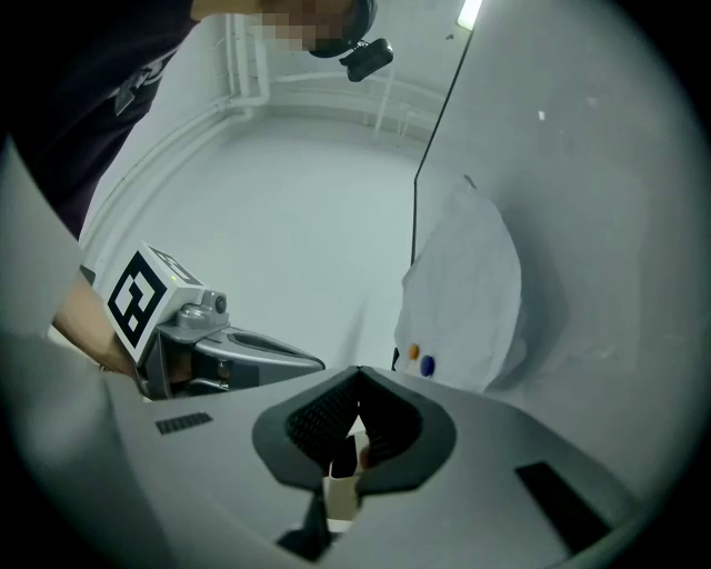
Give me the range from the camera to the spot at pixel 426,368. A rough figure will do. Approx. 199 mm
please estimate depth for the spot at pixel 350,319
A rough figure will do. Approx. 775 mm
Do you think the spot at pixel 223,259 or the spot at pixel 468,282 is closer to the camera? The spot at pixel 468,282
Can you tell how far the spot at pixel 372,190 is from the camera? A rough figure will do. Approx. 1116 mm
How far back is the spot at pixel 232,285 relative to the spot at pixel 459,213, as seen by the camera? A rough figure will do. Approx. 589 mm
